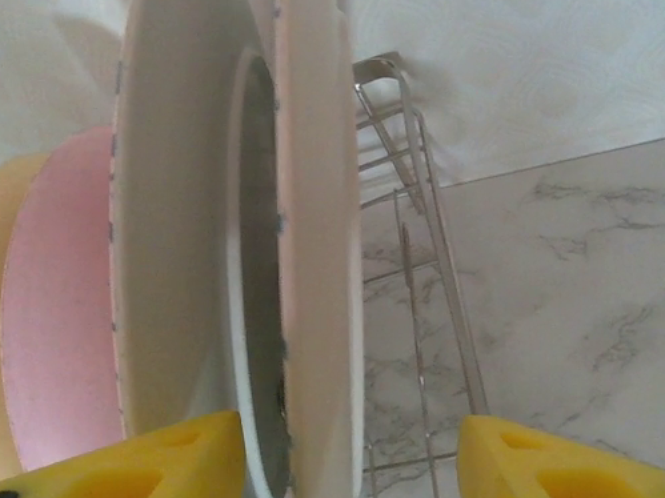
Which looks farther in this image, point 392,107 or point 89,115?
point 89,115

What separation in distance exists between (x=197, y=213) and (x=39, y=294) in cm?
8.4

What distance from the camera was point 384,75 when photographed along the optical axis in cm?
28.5

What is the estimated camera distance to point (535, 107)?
293 millimetres

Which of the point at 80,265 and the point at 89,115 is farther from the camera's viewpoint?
the point at 89,115

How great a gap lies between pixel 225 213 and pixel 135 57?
37mm

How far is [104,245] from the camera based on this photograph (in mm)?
178

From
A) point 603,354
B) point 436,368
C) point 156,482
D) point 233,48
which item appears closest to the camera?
point 156,482

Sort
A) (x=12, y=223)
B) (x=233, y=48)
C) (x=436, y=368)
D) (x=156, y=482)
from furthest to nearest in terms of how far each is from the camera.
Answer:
1. (x=436, y=368)
2. (x=12, y=223)
3. (x=233, y=48)
4. (x=156, y=482)

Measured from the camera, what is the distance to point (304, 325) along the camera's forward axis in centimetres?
7.8

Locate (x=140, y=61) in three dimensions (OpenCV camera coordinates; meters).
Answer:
(-0.035, -0.034, 0.096)

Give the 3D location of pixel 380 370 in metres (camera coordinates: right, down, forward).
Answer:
(0.028, 0.072, 0.310)

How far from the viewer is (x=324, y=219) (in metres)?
0.087

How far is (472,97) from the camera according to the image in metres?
0.294

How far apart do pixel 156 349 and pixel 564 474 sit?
0.068m

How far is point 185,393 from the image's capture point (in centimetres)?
10.0

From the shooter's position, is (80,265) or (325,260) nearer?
(325,260)

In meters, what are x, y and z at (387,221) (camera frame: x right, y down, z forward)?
(0.038, -0.019, 0.365)

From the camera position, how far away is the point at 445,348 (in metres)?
0.298

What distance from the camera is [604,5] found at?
0.238 metres

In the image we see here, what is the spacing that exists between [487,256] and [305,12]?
0.826 ft

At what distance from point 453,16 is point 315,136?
0.204 m

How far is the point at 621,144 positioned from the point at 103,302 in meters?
0.294
